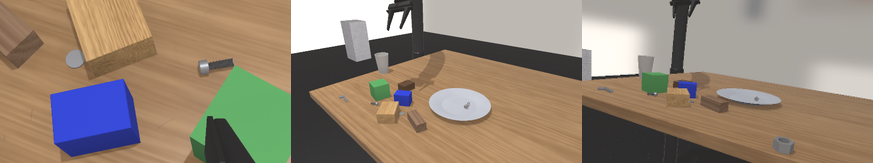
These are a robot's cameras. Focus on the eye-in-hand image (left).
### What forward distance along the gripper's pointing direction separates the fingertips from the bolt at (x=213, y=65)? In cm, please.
26.4 cm

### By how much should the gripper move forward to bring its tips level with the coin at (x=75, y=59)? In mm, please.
293 mm

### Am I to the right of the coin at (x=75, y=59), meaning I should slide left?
Yes

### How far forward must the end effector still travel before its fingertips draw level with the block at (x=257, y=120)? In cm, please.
17.8 cm

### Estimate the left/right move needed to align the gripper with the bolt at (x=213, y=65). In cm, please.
Right: 7.1 cm

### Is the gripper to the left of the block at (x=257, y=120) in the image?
Yes

